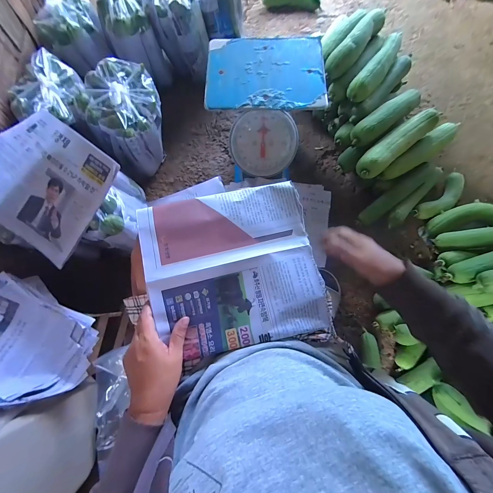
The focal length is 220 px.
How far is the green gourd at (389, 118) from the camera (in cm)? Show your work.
Edge pixels: (351, 144), (417, 90)
Physical size ≈ 25.2 cm
Size in the image = sqrt((417 - 351)^2 + (144 - 90)^2) = 85 px
Distance = focal length * physical size / size in the image = 220 * 25.2 / 85 = 65.2 cm
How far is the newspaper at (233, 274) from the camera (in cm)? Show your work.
Edge pixels: (147, 292), (311, 250)
Physical size ≈ 27.7 cm
Size in the image = sqrt((311 - 147)^2 + (292 - 250)^2) = 169 px
Distance = focal length * physical size / size in the image = 220 * 27.7 / 169 = 36.1 cm
